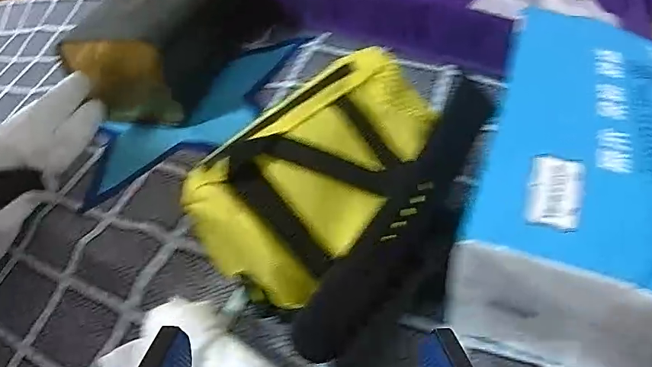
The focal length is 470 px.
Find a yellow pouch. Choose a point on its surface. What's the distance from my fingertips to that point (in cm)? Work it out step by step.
Where the fingertips would meet: pixel (309, 345), depth ≈ 12.9 cm
Yellow pouch: pixel (277, 204), depth ≈ 17.0 cm
Ahead = object depth - fingertip depth = 17.0 - 12.9 = 4.1 cm
Right of the fingertips ≈ -1.1 cm
Down from the fingertips ≈ -4.1 cm
Straight-line distance = sqrt(ahead^2 + right^2 + down^2) = sqrt(4.1^2 + (-1.1)^2 + (-4.1)^2) = 5.9 cm
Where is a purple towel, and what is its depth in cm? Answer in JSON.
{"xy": [412, 1], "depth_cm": 24.8}
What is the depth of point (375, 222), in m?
0.159
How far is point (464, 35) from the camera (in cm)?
24.4
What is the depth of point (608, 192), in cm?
12.1
